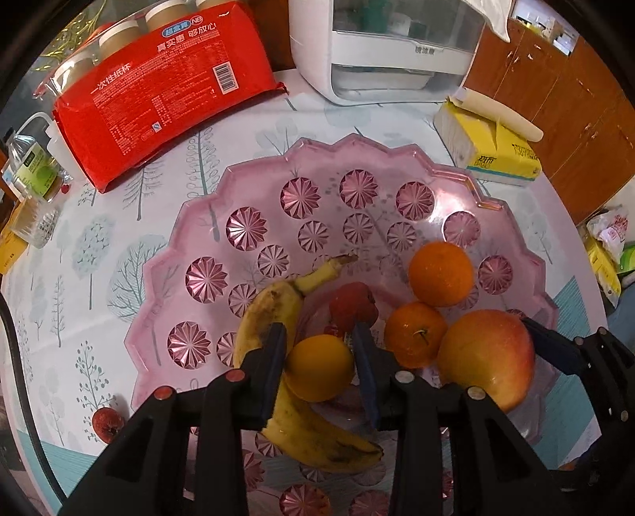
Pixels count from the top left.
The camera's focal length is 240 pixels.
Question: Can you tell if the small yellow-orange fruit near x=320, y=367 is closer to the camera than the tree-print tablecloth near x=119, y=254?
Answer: Yes.

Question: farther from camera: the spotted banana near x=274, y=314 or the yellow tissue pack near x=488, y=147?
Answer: It's the yellow tissue pack.

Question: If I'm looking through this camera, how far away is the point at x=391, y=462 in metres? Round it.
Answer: Looks like 0.12 m.

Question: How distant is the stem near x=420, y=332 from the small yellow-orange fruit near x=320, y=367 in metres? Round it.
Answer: About 0.07 m apart.

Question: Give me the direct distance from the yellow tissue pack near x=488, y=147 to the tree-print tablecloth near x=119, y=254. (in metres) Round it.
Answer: Roughly 0.42 m in a straight line.

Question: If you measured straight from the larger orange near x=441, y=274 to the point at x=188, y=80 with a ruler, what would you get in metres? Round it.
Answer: That's roughly 0.32 m.

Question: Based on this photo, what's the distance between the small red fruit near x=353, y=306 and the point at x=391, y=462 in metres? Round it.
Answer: Estimated: 0.11 m.

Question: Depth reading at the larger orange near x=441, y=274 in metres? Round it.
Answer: I'd say 0.14 m.

